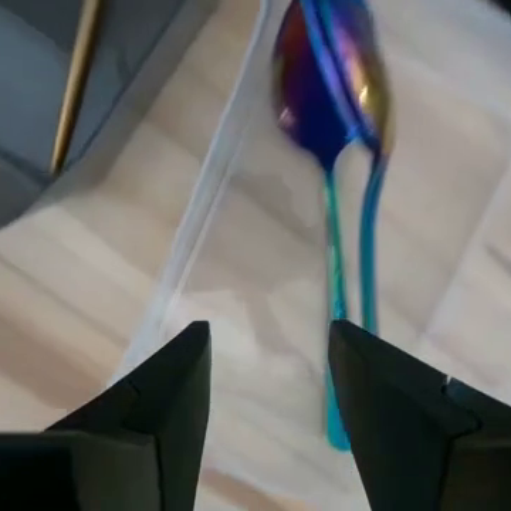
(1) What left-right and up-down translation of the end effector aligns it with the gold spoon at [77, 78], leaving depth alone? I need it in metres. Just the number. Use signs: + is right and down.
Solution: (-0.081, -0.059)
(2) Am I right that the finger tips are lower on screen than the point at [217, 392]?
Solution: no
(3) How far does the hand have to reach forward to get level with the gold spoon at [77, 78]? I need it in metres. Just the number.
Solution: 0.128
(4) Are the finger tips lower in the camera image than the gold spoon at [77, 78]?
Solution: yes
